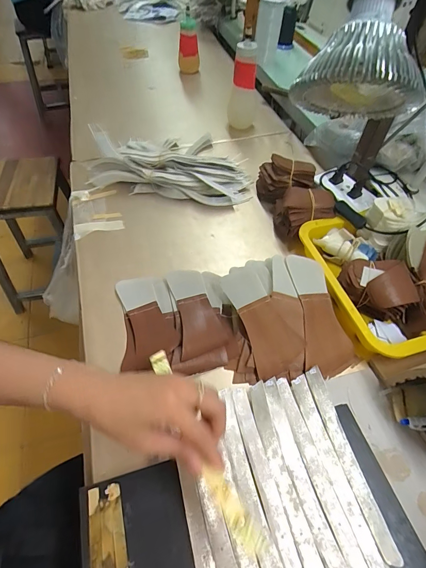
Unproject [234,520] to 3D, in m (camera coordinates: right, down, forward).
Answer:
(0.017, 0.188, 0.259)

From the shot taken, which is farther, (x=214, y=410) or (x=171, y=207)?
(x=171, y=207)

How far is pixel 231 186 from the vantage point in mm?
644

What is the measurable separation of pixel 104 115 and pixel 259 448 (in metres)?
0.87

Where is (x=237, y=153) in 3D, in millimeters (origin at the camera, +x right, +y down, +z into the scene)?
(54, -288, 725)

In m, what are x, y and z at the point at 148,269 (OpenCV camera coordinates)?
(-0.103, -0.023, 0.520)

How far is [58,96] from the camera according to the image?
2007 mm

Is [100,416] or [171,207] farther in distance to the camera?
[171,207]

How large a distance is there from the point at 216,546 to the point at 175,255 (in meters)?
0.38

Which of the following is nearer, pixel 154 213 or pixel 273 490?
pixel 273 490

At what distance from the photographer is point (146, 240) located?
564 millimetres

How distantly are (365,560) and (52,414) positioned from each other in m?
1.02

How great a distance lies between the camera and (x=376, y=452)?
14.83 inches

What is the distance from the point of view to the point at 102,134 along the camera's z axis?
2.082 ft

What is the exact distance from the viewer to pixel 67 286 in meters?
0.63

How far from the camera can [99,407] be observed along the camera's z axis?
27.9 centimetres

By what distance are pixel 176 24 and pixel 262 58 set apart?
53.7 centimetres

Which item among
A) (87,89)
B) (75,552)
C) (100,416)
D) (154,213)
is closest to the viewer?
(100,416)

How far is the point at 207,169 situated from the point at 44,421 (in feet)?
3.06

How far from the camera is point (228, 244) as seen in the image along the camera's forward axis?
0.57 m

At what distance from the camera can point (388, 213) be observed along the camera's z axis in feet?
1.68

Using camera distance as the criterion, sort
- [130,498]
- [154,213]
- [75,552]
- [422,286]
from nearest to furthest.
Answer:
1. [130,498]
2. [75,552]
3. [422,286]
4. [154,213]

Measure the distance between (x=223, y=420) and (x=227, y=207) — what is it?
43.0cm
